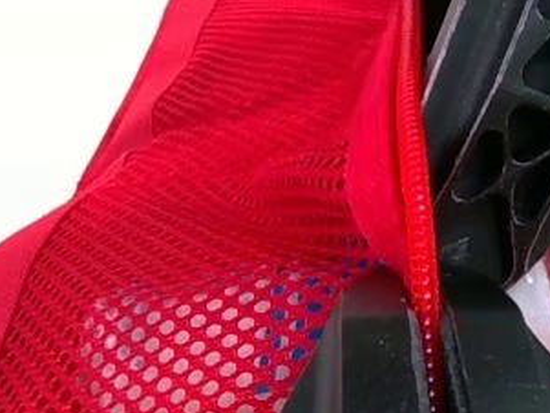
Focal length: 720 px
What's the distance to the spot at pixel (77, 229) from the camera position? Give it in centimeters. 17.1
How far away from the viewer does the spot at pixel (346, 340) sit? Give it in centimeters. 6.9
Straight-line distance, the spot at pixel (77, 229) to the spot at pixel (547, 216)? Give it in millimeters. 110
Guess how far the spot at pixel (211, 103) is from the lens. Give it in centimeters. 19.5
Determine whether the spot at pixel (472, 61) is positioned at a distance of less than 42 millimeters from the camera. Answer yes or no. No.
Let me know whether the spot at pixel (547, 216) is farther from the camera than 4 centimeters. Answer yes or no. Yes.
